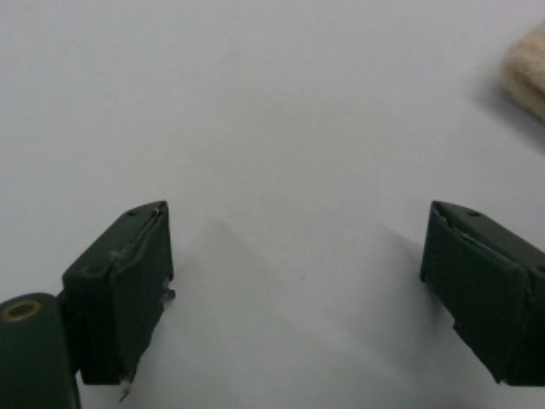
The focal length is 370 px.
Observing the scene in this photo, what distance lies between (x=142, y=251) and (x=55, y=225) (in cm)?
6.0

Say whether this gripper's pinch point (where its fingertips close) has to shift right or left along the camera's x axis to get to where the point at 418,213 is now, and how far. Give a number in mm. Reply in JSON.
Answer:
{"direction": "right", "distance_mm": 39}

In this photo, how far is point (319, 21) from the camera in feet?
0.535

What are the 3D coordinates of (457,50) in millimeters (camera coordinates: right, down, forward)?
(77, -64, 155)

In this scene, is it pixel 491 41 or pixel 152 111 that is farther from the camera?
pixel 491 41

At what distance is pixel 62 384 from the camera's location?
4.6cm

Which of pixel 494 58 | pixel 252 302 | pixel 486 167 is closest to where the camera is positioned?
pixel 252 302

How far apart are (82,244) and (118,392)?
0.044 m

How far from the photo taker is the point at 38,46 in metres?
0.153

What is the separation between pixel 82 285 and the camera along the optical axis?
0.198 ft

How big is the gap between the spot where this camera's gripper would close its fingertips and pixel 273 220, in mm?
8

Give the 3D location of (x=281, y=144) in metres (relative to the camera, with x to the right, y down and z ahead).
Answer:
(0.003, -0.021, 0.130)

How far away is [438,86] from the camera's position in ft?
0.474

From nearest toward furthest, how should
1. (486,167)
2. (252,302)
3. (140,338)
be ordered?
1. (140,338)
2. (252,302)
3. (486,167)

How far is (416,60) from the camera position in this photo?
15.1 centimetres

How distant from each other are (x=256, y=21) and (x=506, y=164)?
11.6cm

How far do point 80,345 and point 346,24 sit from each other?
157 millimetres

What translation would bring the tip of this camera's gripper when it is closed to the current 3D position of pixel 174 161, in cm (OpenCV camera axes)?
(-4.1, -2.1, 1.4)

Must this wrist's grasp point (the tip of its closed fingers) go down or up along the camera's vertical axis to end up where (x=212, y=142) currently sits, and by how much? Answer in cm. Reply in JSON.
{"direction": "up", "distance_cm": 2.8}

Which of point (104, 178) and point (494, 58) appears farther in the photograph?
point (494, 58)

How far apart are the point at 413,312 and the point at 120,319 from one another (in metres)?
0.076

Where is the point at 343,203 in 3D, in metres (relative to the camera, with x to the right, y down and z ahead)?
(0.022, 0.000, 0.119)

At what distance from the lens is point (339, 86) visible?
0.144 metres

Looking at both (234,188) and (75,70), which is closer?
(234,188)

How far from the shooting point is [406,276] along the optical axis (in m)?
0.107

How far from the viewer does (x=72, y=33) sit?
15.8cm

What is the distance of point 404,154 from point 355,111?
0.024m
